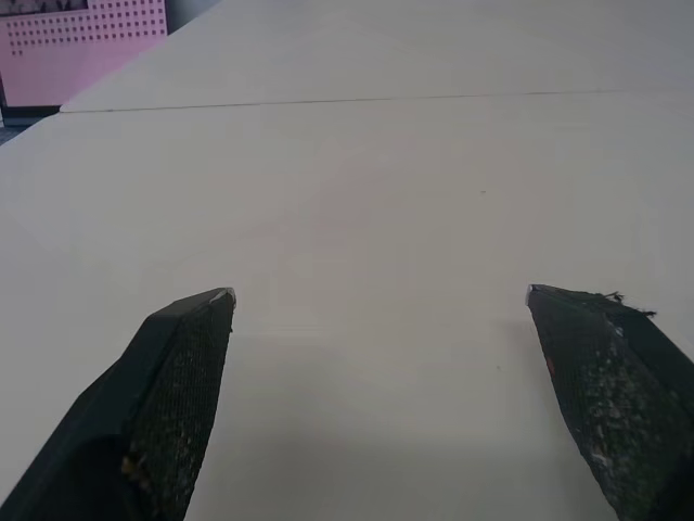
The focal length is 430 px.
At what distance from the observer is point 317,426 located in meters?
0.096

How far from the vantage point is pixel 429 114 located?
22.3cm

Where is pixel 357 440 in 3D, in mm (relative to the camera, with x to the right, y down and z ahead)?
(2, 40, 95)

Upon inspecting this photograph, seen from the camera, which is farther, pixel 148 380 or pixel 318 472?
pixel 318 472

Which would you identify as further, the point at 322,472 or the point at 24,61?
the point at 24,61

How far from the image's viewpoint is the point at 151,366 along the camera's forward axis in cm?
6.4

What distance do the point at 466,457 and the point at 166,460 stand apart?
2.33 inches

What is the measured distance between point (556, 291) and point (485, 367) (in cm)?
2.5

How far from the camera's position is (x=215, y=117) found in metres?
0.256

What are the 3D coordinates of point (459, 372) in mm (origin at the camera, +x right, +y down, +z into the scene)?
(27, 27, 104)

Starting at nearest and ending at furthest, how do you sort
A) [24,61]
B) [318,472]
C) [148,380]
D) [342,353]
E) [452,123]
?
1. [148,380]
2. [318,472]
3. [342,353]
4. [452,123]
5. [24,61]

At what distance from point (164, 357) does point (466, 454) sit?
6.4cm

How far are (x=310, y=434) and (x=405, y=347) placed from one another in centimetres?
3.4

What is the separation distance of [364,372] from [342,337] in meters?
0.013

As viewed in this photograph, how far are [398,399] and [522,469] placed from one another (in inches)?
1.19

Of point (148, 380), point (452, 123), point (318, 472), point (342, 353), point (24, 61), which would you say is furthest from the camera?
point (24, 61)

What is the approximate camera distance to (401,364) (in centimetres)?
10.9

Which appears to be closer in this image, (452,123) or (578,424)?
(578,424)

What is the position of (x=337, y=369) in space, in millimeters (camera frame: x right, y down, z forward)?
(-2, 27, 109)

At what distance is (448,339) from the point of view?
0.112 meters

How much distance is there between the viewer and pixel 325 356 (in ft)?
0.367

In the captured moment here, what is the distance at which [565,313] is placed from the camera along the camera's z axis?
0.276 ft

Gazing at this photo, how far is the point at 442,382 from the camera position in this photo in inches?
4.07
